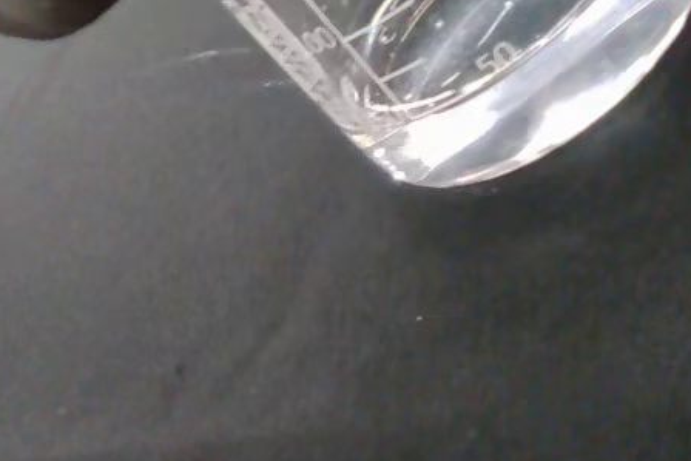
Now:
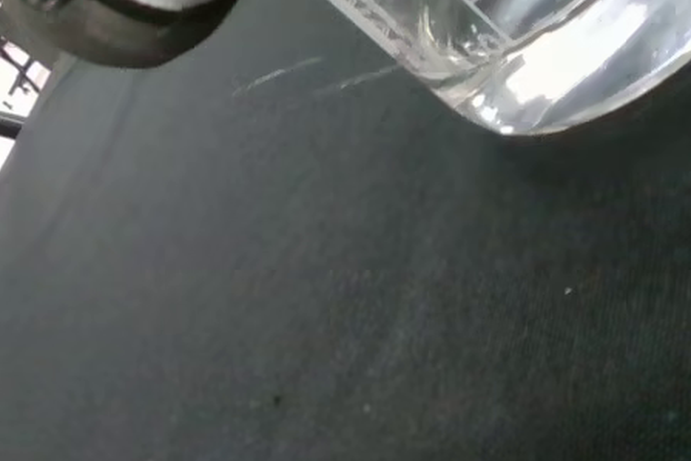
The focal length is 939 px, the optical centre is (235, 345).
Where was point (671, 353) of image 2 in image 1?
[482, 384]
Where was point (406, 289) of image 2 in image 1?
[297, 291]
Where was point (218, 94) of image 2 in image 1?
[153, 61]
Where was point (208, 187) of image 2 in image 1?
[136, 154]
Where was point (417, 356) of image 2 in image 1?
[298, 353]
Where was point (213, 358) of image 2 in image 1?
[126, 322]
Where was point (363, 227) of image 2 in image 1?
[268, 227]
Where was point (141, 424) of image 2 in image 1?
[55, 373]
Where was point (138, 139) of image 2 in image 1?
[71, 86]
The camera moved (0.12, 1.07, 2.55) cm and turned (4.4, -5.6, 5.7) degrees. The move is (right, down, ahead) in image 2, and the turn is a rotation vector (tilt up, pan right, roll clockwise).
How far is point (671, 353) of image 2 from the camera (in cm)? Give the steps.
In image 1: (482, 384)
Lens distortion: small
With the camera's turn undone = (482, 384) rotated by (-4.4, 5.6, -5.7) degrees = (591, 429)
Disparity in x = 591 - 671 = -80 px
Pixels from centre = 591 - 235 = 356 px
Depth = (focal length × move right - pixels from centre × move ahead) / disparity = (939 × 0.12 - 356 × 2.55) / (-80) = (112.68 - 907.8) / (-80) = -795.12 / (-80) = 9.9 cm
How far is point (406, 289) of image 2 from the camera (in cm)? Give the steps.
In image 1: (297, 291)
Lens distortion: small
With the camera's turn undone = (297, 291) rotated by (-4.4, 5.6, -5.7) degrees = (388, 352)
Disparity in y = 352 - 289 = 63 px
Pixels from centre = 352 - 345 = 7 px
Depth = (focal length × move down - pixels from centre × move ahead) / disparity = (939 × 1.07 - 7 × 2.55) / 63 = (1004.73 - 17.85) / 63 = 986.88 / 63 = 15.7 cm
